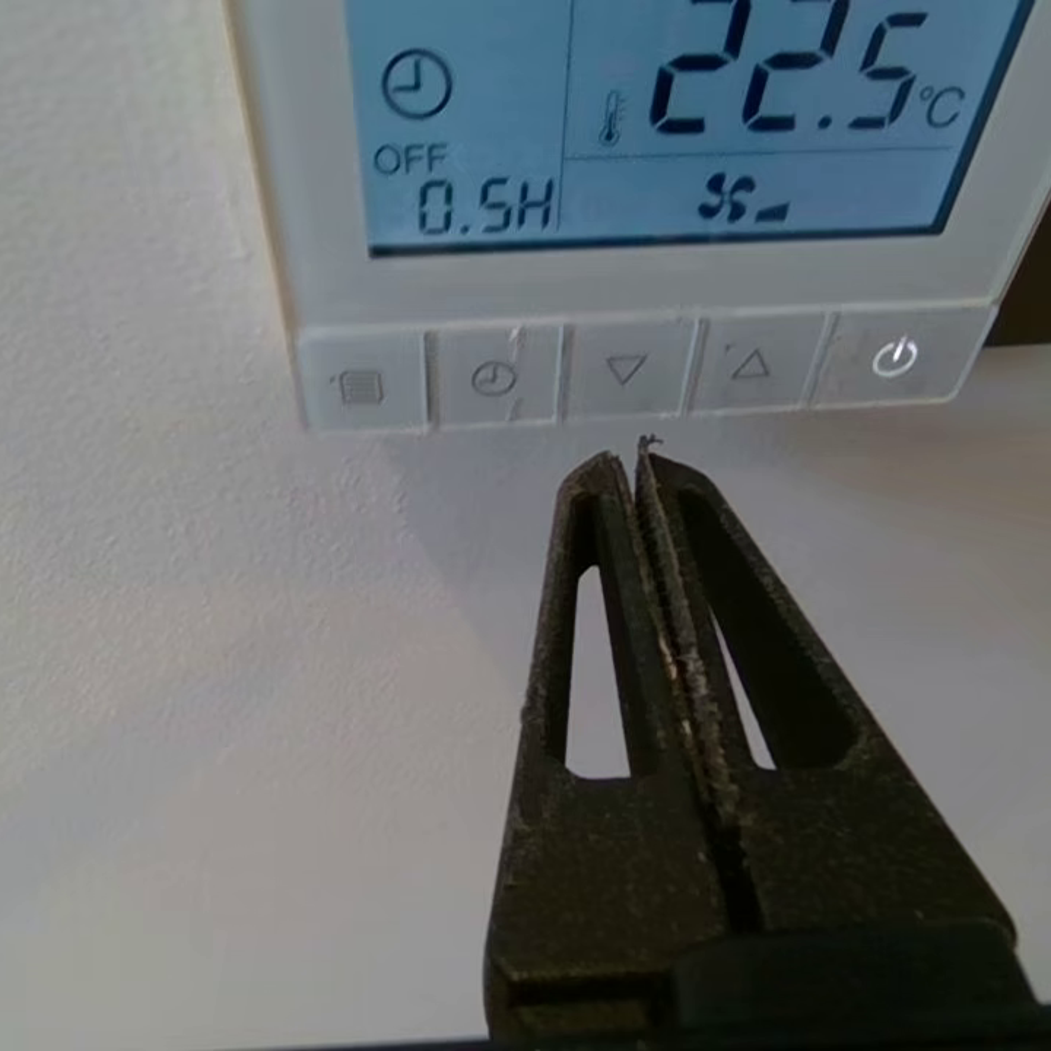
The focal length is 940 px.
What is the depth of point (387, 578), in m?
0.160
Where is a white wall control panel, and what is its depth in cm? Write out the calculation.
Position in the image: (647, 283)
Edge pixels: (266, 216), (1040, 216)
Apparent size = 1040 - 266 = 774 px
Physical size: about 7.8 cm
Depth = focal length * physical size / apparent size = 940 * 7.8 / 774 = 9.5 cm
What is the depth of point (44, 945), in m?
0.240
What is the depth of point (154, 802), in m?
0.200
